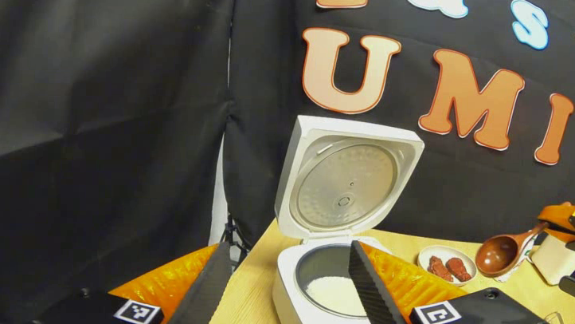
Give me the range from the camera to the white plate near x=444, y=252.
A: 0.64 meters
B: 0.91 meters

A: 0.64 meters

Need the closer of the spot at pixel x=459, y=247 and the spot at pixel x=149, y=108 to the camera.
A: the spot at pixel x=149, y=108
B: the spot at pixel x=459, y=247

A: the spot at pixel x=149, y=108

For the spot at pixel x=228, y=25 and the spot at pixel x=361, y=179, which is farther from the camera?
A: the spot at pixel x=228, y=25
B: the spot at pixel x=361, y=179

A: the spot at pixel x=228, y=25

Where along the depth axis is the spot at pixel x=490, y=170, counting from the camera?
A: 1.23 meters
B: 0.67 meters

B: 0.67 meters

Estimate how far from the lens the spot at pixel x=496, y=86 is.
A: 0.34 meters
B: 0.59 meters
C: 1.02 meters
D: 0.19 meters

B: 0.59 meters

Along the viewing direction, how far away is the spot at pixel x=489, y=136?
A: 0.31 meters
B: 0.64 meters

B: 0.64 meters

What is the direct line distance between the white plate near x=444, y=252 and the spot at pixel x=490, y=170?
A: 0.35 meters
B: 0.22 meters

A: 0.35 meters

